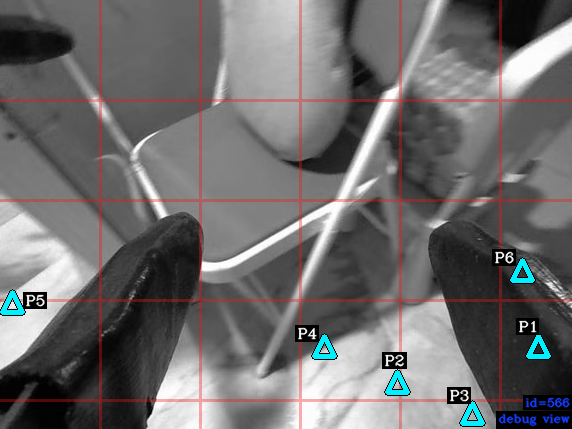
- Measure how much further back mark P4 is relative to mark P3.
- ~4.9in
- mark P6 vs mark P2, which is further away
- mark P2
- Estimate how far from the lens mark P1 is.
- ~2.4in
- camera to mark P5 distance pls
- ~40.9in
